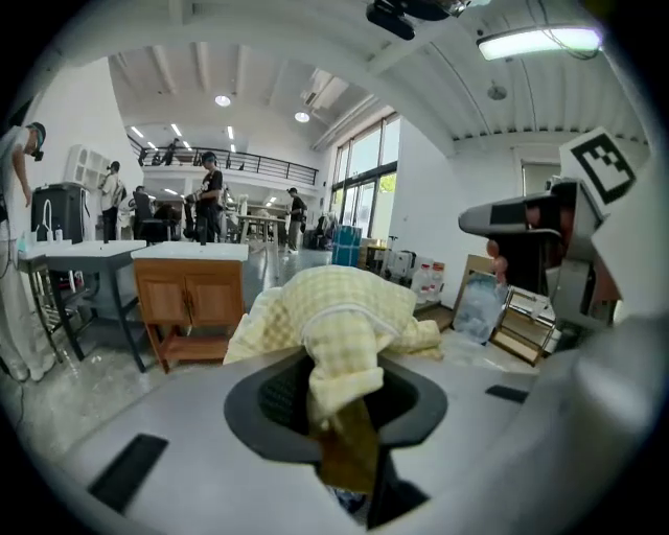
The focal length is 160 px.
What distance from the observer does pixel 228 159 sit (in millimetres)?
4459

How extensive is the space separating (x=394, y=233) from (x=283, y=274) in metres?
2.359

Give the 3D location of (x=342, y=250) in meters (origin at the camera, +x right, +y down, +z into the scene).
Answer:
(0.189, -0.362, 3.225)

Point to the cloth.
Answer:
[340, 315]

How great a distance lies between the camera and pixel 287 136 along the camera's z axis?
505.4 cm

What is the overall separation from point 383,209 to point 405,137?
1784 mm

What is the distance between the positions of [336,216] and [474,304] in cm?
488.1

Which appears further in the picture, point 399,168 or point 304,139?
point 304,139

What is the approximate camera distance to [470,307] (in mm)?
1484

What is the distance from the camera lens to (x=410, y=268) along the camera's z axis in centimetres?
237.1

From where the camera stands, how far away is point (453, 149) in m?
1.829

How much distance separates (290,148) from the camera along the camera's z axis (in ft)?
17.325

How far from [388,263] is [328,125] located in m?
5.721

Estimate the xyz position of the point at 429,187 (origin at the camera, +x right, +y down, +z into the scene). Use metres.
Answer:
(1.737, -1.457, 2.421)

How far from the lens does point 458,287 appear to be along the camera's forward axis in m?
2.065

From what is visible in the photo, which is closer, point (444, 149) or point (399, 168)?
point (444, 149)

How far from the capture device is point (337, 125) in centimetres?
425.9

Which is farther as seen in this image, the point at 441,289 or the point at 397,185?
the point at 397,185
